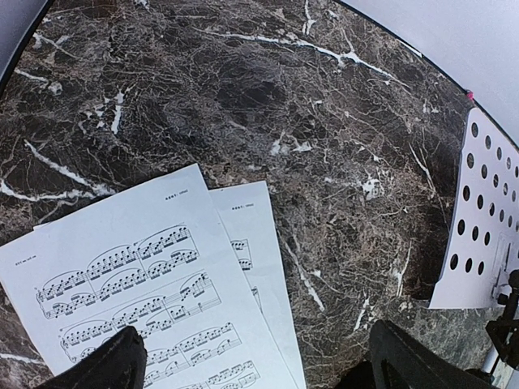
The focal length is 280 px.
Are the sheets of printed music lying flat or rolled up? Lying flat.
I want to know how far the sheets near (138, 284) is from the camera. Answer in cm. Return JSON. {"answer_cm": 20.9}
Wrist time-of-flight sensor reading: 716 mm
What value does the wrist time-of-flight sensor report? The wrist time-of-flight sensor reports 716 mm.
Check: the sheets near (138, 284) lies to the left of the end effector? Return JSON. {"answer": true}
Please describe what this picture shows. Sheets of printed music overlap on a dark marble-patterned surface with white veins, with a white panel with dark holes at the right and dark gripper parts along the bottom edge.
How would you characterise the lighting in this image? Bright and fairly even.
